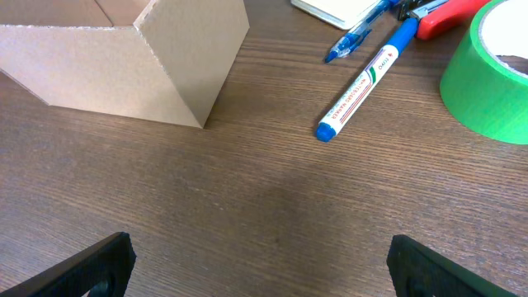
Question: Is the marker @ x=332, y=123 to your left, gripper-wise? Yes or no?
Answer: No

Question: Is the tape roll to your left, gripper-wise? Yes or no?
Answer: No

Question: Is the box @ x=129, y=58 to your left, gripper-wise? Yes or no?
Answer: Yes

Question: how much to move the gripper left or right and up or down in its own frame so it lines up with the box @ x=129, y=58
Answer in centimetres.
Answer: 9 left / 5 up

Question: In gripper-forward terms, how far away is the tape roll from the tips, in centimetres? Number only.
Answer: 9

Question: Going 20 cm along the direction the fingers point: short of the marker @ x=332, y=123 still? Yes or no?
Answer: No

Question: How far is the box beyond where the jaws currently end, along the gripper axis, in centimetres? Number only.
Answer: 11

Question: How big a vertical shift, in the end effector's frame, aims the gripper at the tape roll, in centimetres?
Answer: 4 up

